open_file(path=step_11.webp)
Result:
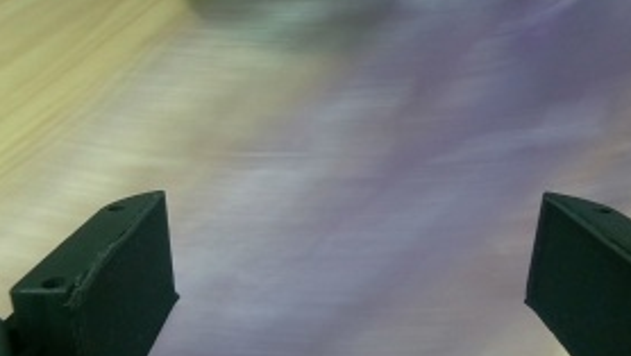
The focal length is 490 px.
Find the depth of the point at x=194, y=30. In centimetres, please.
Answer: 26.2 cm.
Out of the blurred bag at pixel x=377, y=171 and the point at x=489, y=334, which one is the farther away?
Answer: The blurred bag at pixel x=377, y=171.
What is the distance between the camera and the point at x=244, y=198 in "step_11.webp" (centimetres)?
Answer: 19.0 cm.
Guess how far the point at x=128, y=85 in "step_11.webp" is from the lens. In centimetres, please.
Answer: 23.7 cm.
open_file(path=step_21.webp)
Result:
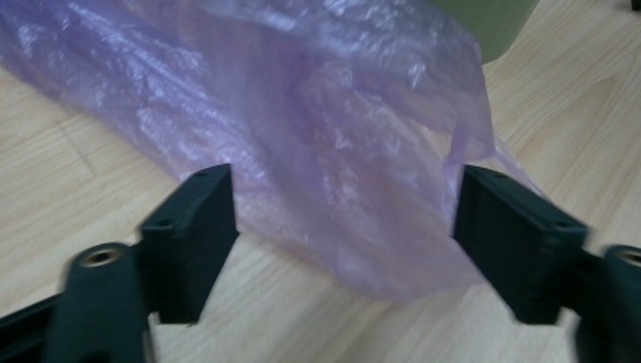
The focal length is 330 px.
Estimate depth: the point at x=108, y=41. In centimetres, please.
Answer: 20.9 cm.
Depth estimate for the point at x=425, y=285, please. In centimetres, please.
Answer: 14.3 cm.
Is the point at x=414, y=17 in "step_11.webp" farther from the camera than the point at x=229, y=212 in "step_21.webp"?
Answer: Yes.
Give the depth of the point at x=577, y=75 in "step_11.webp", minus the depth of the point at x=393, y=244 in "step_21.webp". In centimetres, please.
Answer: 8.6 cm.
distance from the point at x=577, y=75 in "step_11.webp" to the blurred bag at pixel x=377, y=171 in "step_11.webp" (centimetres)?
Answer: 11.0 cm.
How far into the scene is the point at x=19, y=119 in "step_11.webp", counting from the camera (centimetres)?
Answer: 22.5 cm.
